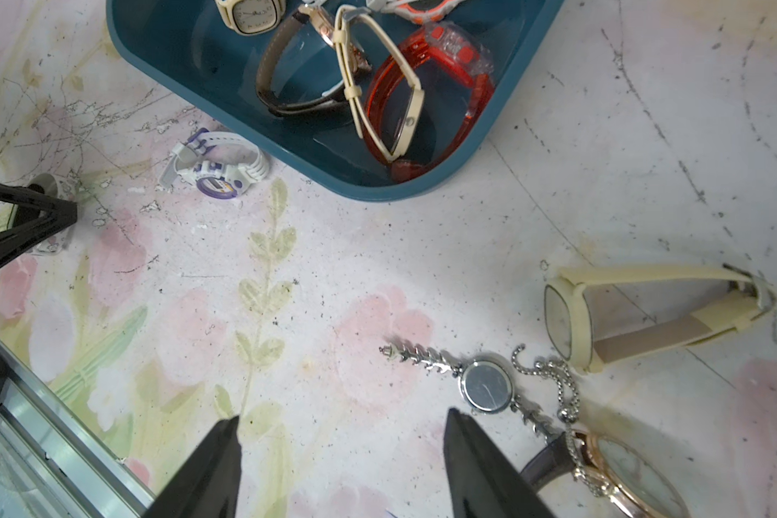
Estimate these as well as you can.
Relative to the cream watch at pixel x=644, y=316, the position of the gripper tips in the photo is lower.
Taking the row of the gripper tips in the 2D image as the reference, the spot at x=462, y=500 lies below it.
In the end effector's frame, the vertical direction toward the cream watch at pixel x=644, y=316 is down.
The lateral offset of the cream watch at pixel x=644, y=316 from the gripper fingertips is 5.6 inches right.
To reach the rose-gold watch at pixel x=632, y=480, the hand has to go right.
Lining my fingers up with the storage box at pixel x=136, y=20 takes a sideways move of 5.2 inches left.
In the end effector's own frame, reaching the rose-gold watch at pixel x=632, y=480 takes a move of 4.6 inches right, 2.5 inches down and 1.1 inches forward.
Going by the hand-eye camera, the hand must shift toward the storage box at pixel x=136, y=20 up.
